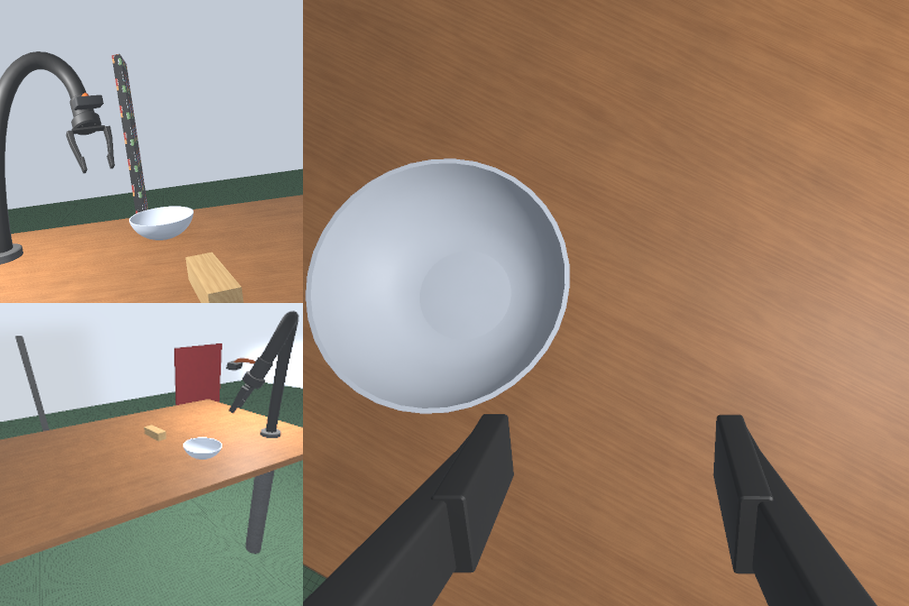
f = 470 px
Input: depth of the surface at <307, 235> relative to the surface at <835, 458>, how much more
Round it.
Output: Approx. 2 inches
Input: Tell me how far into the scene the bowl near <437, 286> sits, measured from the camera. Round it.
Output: Approx. 14 inches
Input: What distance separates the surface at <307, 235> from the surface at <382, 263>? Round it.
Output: Approx. 3 inches
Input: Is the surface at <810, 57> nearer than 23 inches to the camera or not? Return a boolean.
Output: True
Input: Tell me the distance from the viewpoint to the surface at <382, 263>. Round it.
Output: Approx. 13 inches
